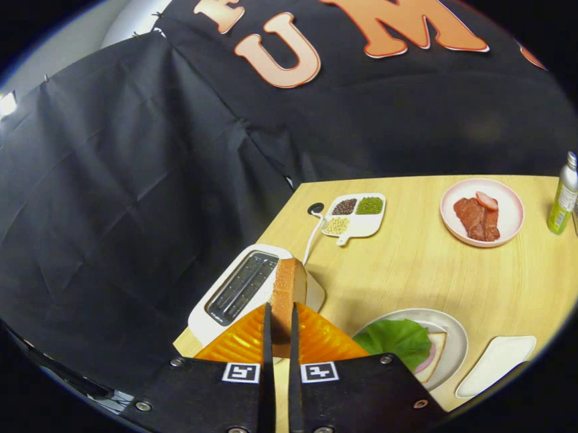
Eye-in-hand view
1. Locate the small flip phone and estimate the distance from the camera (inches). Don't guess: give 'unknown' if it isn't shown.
unknown
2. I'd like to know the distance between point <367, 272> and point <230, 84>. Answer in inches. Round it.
They're about 38 inches apart.
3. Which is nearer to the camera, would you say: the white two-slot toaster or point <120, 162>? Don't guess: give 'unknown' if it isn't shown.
I'd say the white two-slot toaster.
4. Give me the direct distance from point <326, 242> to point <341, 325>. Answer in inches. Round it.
It's about 10 inches.
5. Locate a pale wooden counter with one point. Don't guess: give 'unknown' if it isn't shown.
<423, 268>
